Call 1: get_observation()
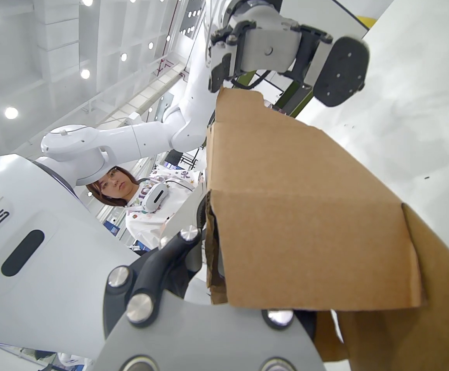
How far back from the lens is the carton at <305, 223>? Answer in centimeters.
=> 6.8 cm
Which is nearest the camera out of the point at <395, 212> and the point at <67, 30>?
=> the point at <395, 212>
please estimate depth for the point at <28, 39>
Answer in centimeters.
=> 297.8 cm
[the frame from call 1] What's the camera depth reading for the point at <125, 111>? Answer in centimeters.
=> 525.0 cm
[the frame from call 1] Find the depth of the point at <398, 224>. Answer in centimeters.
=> 6.7 cm
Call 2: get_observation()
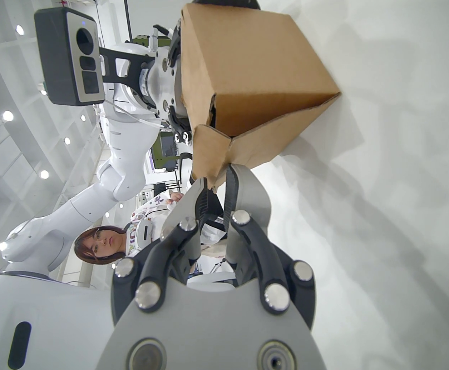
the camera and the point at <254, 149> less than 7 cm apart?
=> nope
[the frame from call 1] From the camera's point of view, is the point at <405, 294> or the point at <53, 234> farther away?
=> the point at <53, 234>
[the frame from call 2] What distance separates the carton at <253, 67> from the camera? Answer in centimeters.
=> 8.9 cm
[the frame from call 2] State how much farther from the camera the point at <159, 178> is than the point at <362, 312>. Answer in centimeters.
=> 491.6 cm
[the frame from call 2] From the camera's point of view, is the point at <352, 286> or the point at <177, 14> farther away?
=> the point at <177, 14>
